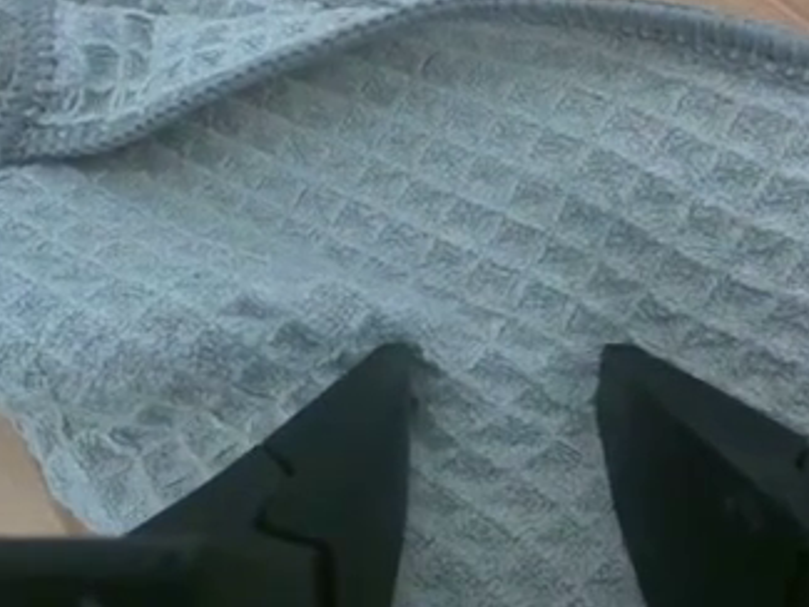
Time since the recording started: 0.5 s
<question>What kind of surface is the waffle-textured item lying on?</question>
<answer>a light brown, wood-like surface</answer>
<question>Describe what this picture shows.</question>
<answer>A close-up view of a grey-blue waffle-weave cloth with a folded, stitched edge on a light brown surface, with two dark gripper fingers reaching in from the bottom.</answer>
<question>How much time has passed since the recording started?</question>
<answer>0.5 s</answer>
<question>how much to move the arm left or right and up or down so it lines up with the cloth at (x=501, y=454)
I need it in cm. Format: JSON Use signs: + is right and up.</question>
<answer>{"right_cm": 0.0, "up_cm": -1.3}</answer>
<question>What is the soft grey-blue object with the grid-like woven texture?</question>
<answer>a waffle-weave cloth</answer>
